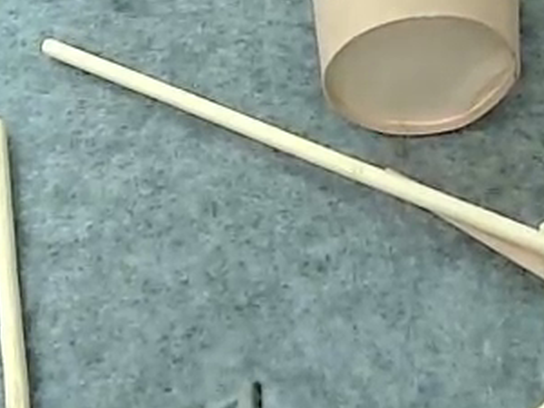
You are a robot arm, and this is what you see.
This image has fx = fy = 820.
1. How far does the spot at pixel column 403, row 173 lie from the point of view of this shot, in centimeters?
Approximately 20.1 cm
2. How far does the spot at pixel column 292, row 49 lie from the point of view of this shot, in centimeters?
Approximately 22.2 cm
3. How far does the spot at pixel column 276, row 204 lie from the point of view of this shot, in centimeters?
Approximately 19.7 cm
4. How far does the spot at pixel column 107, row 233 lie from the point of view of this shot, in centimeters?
Approximately 19.6 cm
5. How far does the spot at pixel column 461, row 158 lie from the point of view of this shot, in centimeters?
Approximately 20.2 cm
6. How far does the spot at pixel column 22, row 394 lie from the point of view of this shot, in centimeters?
Approximately 17.9 cm
